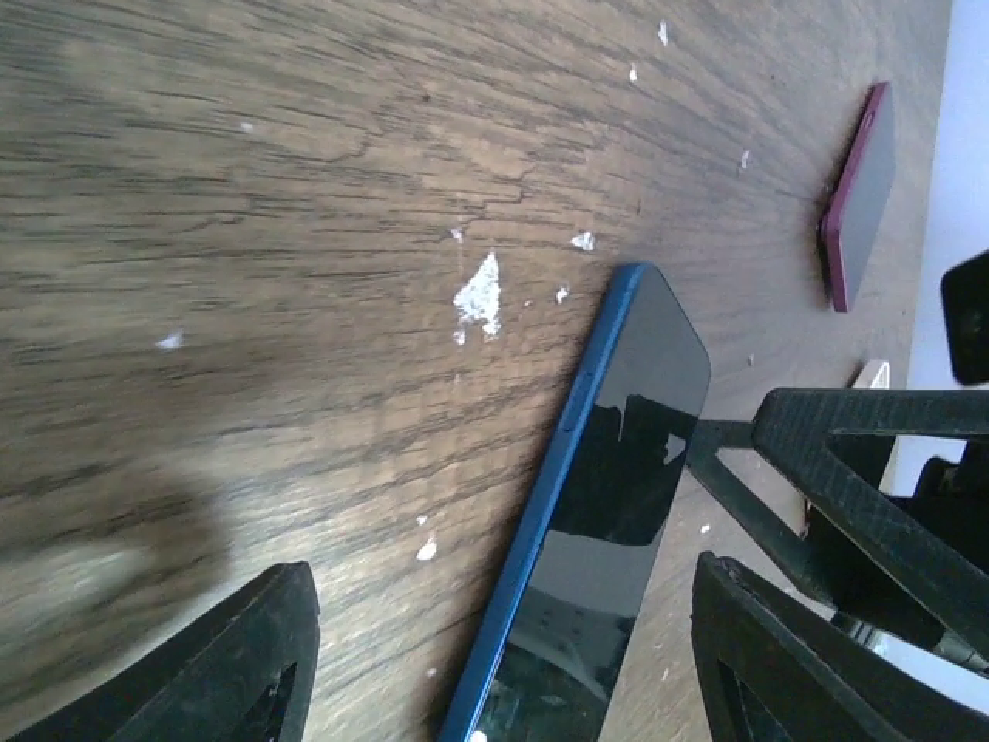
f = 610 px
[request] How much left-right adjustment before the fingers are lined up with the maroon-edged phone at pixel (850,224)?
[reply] Approximately 7.6 inches to the right.
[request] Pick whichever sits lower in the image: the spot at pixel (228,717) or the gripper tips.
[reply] The spot at pixel (228,717) is lower in the image.
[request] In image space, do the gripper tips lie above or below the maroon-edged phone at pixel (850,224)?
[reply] In the camera image, the gripper tips are below the maroon-edged phone at pixel (850,224).
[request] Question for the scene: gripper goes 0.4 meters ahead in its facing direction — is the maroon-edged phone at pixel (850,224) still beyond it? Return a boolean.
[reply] false
